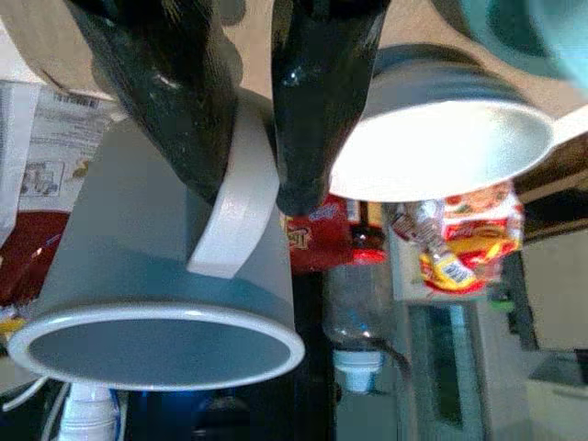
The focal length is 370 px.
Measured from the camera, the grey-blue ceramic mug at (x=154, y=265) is 0.094 metres away.
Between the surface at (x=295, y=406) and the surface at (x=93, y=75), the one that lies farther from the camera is the surface at (x=295, y=406).
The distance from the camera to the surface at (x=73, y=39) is 0.218 metres.
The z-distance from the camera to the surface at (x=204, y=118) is 0.062 metres.
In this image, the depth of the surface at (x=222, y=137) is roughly 0.070 metres.
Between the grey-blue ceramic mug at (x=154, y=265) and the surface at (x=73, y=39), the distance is 0.196 metres.
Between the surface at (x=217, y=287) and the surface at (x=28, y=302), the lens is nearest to the surface at (x=217, y=287).
